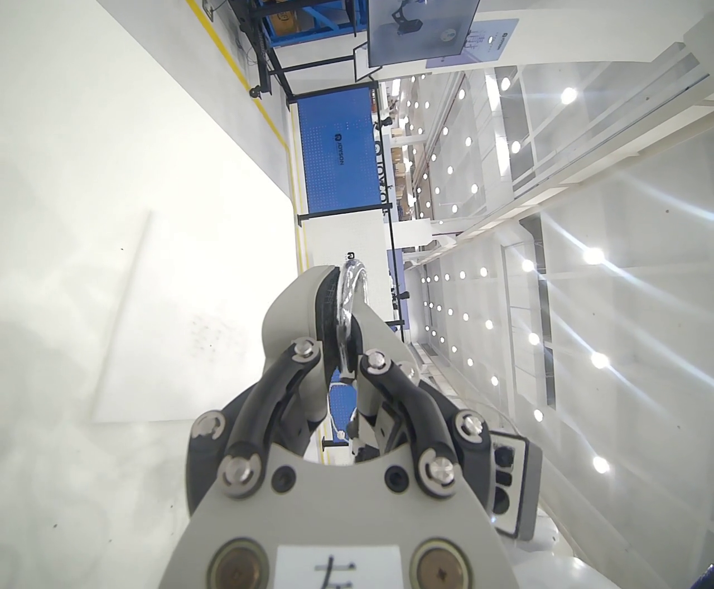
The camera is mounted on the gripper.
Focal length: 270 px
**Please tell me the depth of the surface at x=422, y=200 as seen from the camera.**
7343 mm

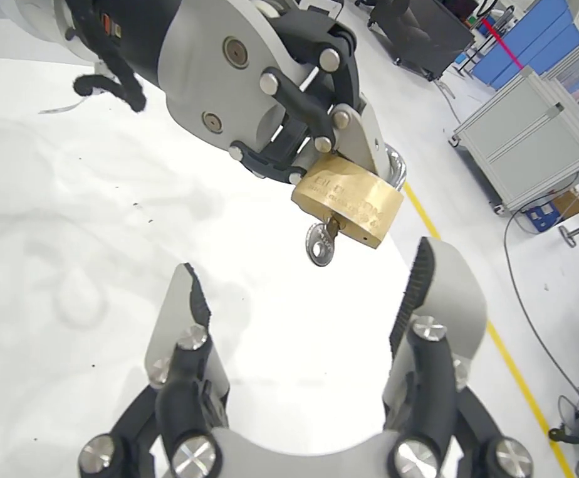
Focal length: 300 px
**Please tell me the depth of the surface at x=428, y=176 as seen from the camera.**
2472 mm

